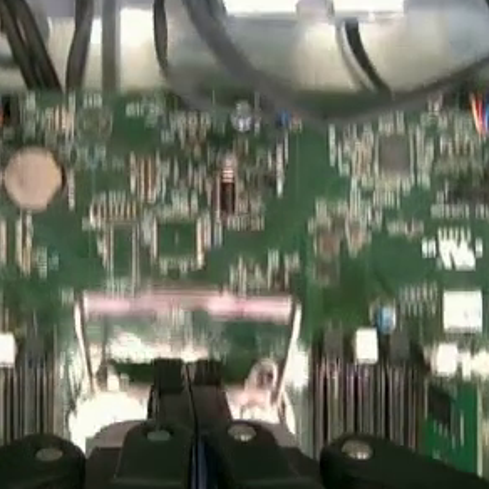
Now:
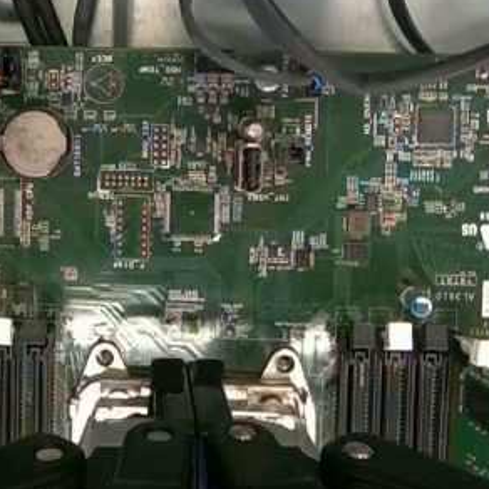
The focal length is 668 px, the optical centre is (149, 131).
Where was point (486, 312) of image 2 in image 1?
[447, 323]
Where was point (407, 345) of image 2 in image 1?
[374, 355]
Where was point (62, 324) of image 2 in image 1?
[61, 342]
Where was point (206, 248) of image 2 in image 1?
[191, 271]
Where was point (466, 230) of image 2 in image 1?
[426, 248]
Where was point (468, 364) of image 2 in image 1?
[430, 371]
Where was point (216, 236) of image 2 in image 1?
[199, 260]
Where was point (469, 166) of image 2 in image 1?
[426, 190]
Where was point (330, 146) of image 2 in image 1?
[300, 175]
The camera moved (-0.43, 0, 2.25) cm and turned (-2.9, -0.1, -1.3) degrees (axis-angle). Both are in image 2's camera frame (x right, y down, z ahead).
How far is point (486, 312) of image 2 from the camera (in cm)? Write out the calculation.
Match in image 1: (447, 323)
Lens distortion: small
Corrected for the turn = (447, 323) rotated by (2.9, 0.1, 1.3) degrees = (440, 294)
Parallax in x = 440 - 486 = -46 px
Pixels from centre = 440 - 149 = 291 px
Depth = (focal length × move right - pixels from centre × move ahead) / parallax = (668 × (-0.43) - 291 × 2.25) / (-46) = (-287.24 - 654.75) / (-46) = -941.99 / (-46) = 20.5 cm
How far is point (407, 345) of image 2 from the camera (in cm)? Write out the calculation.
Match in image 1: (374, 355)
Lens distortion: small
Corrected for the turn = (374, 355) rotated by (2.9, 0.1, 1.3) degrees = (367, 323)
Parallax in x = 367 - 407 = -40 px
Pixels from centre = 367 - 149 = 218 px
Depth = (focal length × move right - pixels from centre × move ahead) / parallax = (668 × (-0.43) - 218 × 2.25) / (-40) = (-287.24 - 490.5) / (-40) = -777.74 / (-40) = 19.4 cm
